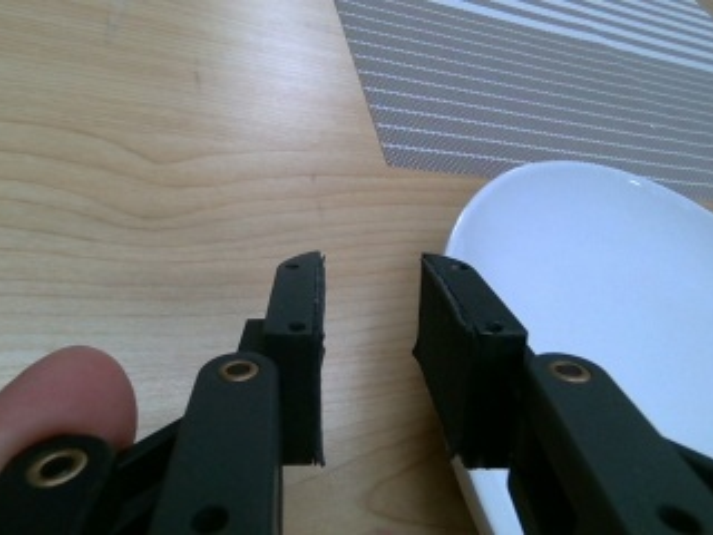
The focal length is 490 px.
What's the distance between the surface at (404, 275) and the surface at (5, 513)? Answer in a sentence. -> The real-world distance between the surface at (404, 275) and the surface at (5, 513) is approximately 14.5 centimetres.
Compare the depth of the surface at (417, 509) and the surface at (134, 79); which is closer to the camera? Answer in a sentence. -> Checking the surface at (417, 509) against the surface at (134, 79), the one with less depth is the surface at (417, 509).
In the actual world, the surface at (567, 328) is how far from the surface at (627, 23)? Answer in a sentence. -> A straight line from the surface at (567, 328) to the surface at (627, 23) would be 35.1 centimetres long.
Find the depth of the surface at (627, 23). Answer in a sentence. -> The distance from the camera to the surface at (627, 23) is 41.4 centimetres.
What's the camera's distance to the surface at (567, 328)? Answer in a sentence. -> The surface at (567, 328) appears at a camera distance of 19.0 centimetres.
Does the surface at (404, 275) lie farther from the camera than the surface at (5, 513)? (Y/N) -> Y
